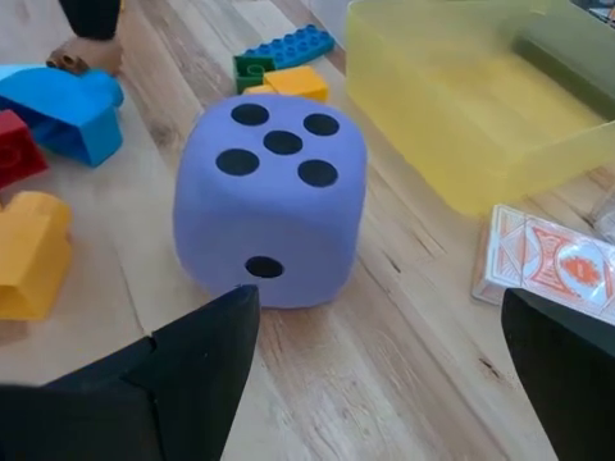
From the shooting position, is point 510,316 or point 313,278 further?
point 313,278

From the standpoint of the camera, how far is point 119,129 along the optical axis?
276 millimetres

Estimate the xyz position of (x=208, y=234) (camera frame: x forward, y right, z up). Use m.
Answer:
(0.173, -0.040, -0.002)

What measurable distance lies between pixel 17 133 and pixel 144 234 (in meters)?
0.09

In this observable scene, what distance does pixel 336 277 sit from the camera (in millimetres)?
192

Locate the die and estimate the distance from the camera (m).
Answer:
[268,204], 0.162 m

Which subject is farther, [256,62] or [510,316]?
[256,62]

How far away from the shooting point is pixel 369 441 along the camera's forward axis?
0.18m

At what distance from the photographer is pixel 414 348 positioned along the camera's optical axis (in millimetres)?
212

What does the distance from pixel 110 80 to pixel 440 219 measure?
0.767 feet

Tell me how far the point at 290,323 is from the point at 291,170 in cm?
8.4

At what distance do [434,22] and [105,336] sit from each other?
1.158ft

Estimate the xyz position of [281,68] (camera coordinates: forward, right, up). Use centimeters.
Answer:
(35.4, -2.1, 13.6)

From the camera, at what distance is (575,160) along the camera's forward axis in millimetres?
281

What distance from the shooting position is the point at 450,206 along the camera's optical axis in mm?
282

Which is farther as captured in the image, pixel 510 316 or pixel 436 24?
pixel 436 24

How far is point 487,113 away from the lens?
363 mm

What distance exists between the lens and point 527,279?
227 millimetres
